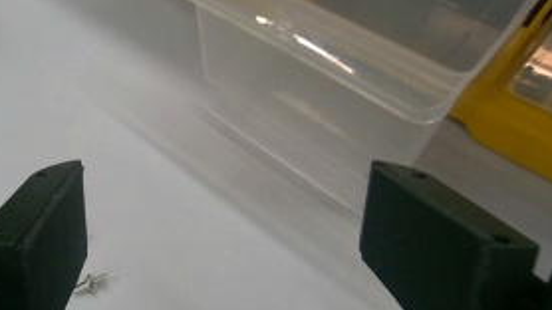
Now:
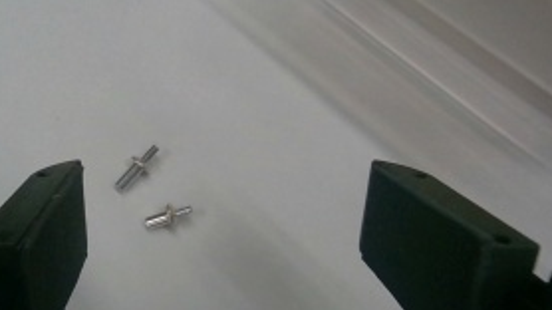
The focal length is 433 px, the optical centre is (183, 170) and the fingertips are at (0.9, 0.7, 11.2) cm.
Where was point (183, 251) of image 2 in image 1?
out of view
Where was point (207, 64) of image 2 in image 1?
[120, 166]
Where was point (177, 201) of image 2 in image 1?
[97, 271]
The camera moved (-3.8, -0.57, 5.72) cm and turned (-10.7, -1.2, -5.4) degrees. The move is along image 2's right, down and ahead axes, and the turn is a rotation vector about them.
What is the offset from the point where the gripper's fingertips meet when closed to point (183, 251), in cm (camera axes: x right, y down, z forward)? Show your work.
In image 1: out of view, so can't triangulate
Depth ~ 15.5 cm
Right of the camera = (x - centre x) * depth / focal length = (183 - 183) * 15.5 / 433 = 0.0 cm
Down from the camera = (y - centre y) * depth / focal length = (251 - 170) * 15.5 / 433 = 2.9 cm
Offset = (right, down, depth) - fingertips = (0.0, 2.9, 15.5) - (0.9, 0.7, 11.2) = (-0.9, 2.2, 4.3) cm
Is that point where the fingertips would close? no
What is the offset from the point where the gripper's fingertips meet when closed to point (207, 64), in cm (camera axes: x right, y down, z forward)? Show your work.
In image 1: (120, 166)
Lens distortion: small
Without the rotation = (120, 166) rotated by (10.7, 1.2, 5.4) degrees = (133, 79)
Parallax in x = 133 - 207 = -74 px
Pixels from centre = 133 - 183 = -50 px
Depth = (focal length * move right - pixels from centre * move ahead) / parallax = (433 * (-3.8) - (-50) * 5.72) / (-74) = (-1645.4 - (-286)) / (-74) = -1359.4 / (-74) = 18.4 cm
Right of the camera = (x - centre x) * depth / focal length = (207 - 183) * 18.4 / 433 = 1.0 cm
Down from the camera = (y - centre y) * depth / focal length = (64 - 170) * 18.4 / 433 = -4.5 cm
Offset = (right, down, depth) - fingertips = (1.0, -4.5, 18.4) - (0.9, 0.7, 11.2) = (0.1, -5.2, 7.2) cm
Is that point where the fingertips would close? no
